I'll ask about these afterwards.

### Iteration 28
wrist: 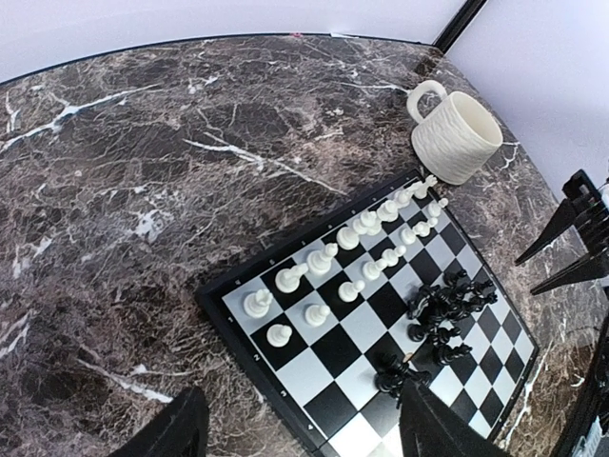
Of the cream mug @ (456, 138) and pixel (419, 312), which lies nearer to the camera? Pixel (419, 312)
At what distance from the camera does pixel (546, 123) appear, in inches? 21.7 in
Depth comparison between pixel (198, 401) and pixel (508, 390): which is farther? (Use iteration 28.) Pixel (508, 390)

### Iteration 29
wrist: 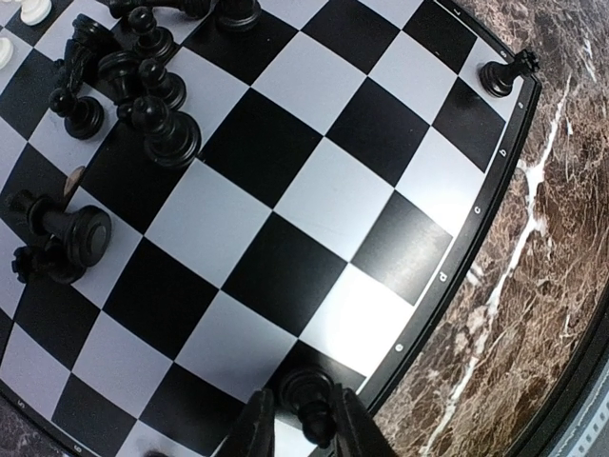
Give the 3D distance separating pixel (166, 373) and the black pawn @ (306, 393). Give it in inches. 1.9 in
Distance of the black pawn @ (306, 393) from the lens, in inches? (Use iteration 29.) 3.9 in

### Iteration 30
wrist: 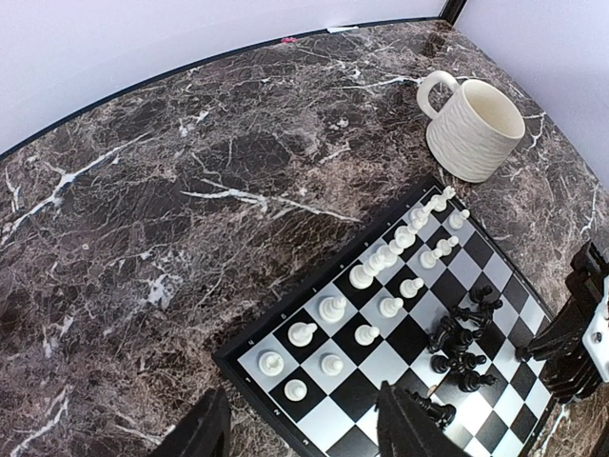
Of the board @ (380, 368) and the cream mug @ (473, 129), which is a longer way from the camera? The cream mug
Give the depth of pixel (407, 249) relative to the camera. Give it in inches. 11.1 in
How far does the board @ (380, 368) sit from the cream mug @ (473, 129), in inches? 9.9 in

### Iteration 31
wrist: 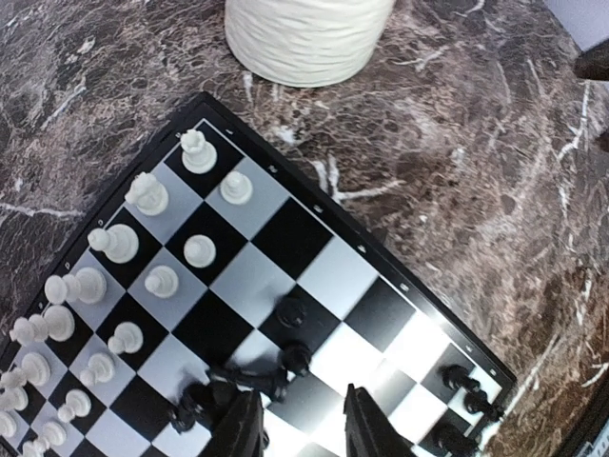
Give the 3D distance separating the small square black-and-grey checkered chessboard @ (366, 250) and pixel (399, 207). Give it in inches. 1.6 in
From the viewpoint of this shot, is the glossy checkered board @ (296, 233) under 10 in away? Yes

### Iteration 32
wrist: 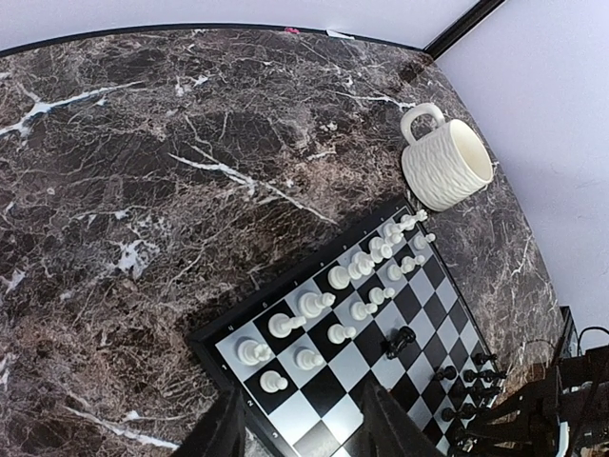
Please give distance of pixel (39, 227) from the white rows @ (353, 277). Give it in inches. 10.2 in
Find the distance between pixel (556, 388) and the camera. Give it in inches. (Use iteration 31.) 8.0 in
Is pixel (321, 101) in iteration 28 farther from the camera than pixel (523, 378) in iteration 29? Yes

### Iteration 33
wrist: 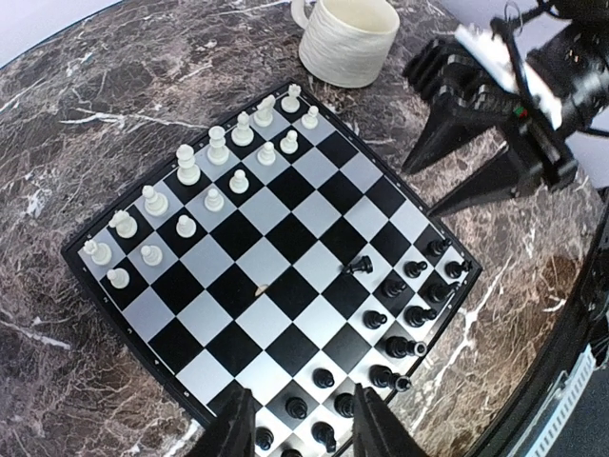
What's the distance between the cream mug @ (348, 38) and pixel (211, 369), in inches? 12.6 in
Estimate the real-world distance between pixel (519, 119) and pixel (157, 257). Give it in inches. 10.3 in
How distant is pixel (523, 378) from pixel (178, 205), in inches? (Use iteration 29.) 7.8 in
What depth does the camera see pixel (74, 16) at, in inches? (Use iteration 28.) 10.2 in
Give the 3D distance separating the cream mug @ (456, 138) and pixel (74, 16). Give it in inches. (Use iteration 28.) 18.6 in
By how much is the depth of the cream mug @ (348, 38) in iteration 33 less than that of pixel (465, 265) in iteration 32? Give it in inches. 5.0 in
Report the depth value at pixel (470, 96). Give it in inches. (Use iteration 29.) 4.7 in
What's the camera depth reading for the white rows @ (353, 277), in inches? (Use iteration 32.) 11.1 in
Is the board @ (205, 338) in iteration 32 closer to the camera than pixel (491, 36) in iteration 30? Yes
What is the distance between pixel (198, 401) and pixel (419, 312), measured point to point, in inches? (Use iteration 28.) 8.9 in
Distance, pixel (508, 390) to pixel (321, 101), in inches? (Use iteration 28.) 15.7 in
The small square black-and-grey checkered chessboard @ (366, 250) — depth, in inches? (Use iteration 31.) 6.8 in
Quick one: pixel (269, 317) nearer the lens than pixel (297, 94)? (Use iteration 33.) Yes
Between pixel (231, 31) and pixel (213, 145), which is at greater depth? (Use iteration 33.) Pixel (231, 31)
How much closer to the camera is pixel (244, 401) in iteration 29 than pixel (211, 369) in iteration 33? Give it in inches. 4.7 in
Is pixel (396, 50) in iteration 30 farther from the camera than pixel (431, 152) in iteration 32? Yes
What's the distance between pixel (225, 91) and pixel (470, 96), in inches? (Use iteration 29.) 4.0 in
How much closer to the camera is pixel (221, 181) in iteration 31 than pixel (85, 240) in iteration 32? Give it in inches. 1.5 in
